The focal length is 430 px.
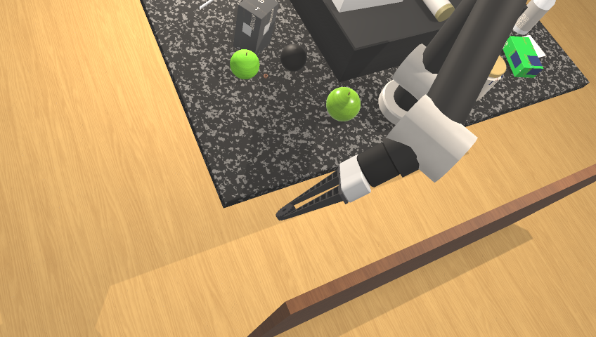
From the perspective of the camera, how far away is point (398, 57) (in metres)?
1.132

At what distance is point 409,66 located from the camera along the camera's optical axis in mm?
966

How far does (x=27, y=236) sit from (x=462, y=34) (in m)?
1.374

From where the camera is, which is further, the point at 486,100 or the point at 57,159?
the point at 57,159

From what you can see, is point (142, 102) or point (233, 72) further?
point (142, 102)

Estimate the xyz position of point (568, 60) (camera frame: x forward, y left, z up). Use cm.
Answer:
(135.1, -85.2, 34.2)

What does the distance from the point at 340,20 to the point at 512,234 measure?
1169 mm

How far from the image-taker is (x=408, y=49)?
1.119 meters

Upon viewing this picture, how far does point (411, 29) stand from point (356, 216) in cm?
71.9

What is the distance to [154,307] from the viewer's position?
4.431 feet

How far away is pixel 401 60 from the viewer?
3.786 feet

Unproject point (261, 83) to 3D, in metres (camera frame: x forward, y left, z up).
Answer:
(1.049, 0.088, 0.207)

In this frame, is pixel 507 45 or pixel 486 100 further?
pixel 507 45

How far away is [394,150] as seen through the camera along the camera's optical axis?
0.712 metres

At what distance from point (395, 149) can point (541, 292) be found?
4.418ft

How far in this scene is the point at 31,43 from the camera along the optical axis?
66.04 inches

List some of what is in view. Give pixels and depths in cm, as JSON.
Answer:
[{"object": "box", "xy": [522, 57], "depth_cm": 124.1}, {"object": "gear", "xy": [284, 211], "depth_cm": 79.6}, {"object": "ball", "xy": [293, 57], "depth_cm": 103.1}]

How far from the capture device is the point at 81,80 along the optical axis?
1.653 m
